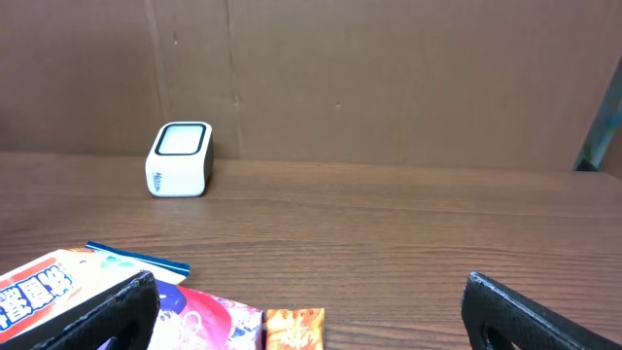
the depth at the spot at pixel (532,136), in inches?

roughly 23.5 in

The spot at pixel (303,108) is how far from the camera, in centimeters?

roughly 59.9 cm

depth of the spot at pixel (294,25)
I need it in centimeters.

roughly 54.0 cm

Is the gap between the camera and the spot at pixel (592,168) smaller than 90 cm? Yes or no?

yes

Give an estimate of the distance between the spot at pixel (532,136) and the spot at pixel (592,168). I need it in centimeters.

roughly 15.0 cm

